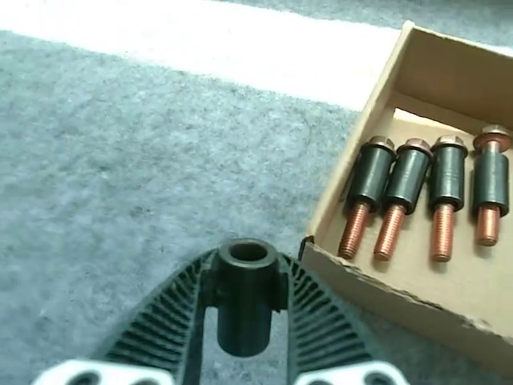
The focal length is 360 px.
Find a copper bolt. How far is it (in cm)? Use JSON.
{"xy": [396, 212], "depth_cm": 19.3}
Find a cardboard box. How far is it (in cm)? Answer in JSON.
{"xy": [442, 84], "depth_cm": 23.0}
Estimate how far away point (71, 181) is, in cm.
21.4
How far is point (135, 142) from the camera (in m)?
0.229
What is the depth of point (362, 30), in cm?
28.4
